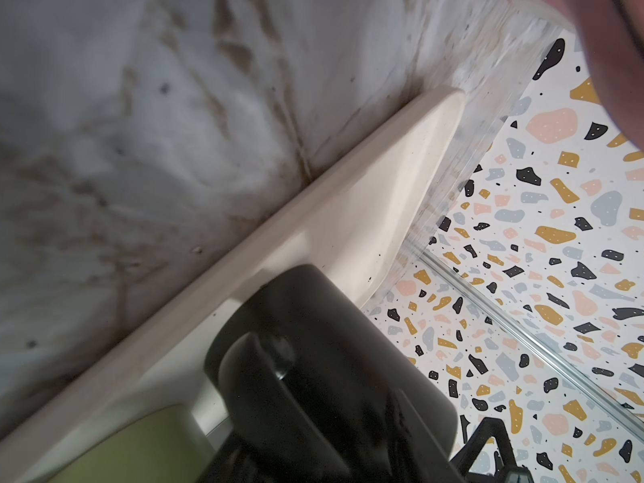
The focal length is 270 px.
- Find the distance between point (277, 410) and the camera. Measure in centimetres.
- Depth: 6.1 cm.
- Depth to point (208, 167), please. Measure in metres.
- Estimated at 0.068 m.
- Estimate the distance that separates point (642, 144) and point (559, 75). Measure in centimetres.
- Estimated: 41.3 cm.
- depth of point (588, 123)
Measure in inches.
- Maybe 14.4 in.
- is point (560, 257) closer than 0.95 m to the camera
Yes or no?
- yes
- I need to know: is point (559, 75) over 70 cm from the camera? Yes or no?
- no
